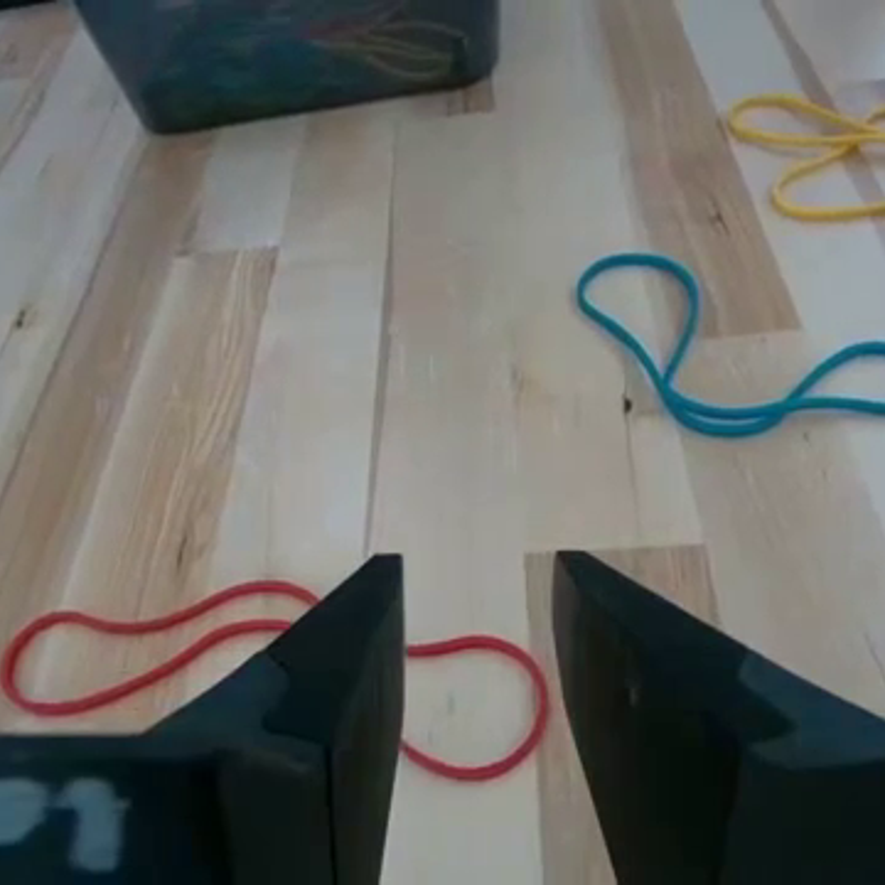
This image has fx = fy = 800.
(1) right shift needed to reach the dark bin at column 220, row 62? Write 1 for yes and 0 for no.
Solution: 0
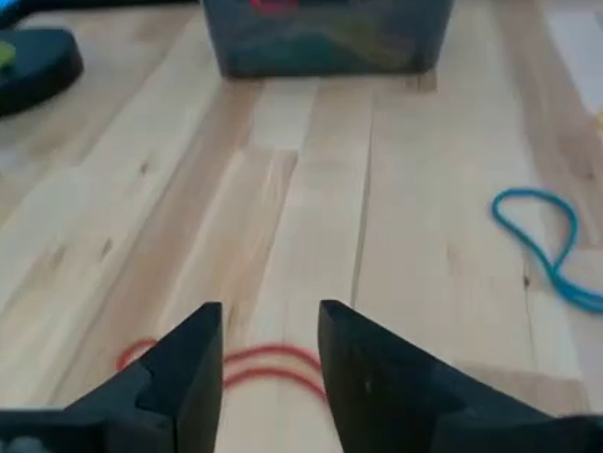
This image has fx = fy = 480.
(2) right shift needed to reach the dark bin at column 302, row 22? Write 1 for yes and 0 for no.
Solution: 1
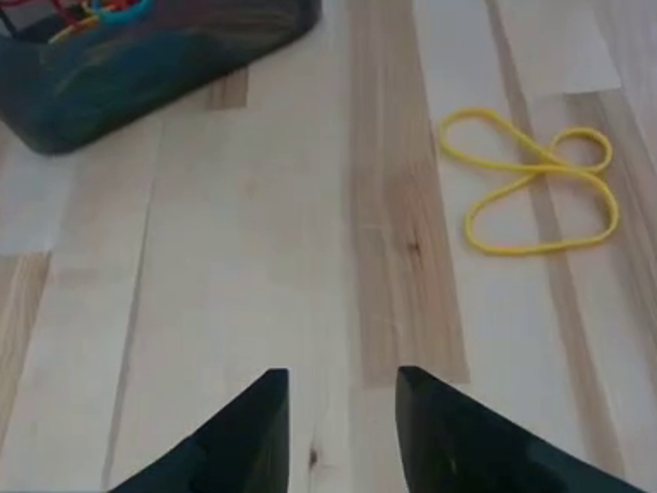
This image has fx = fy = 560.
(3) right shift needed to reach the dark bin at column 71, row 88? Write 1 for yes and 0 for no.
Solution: 0
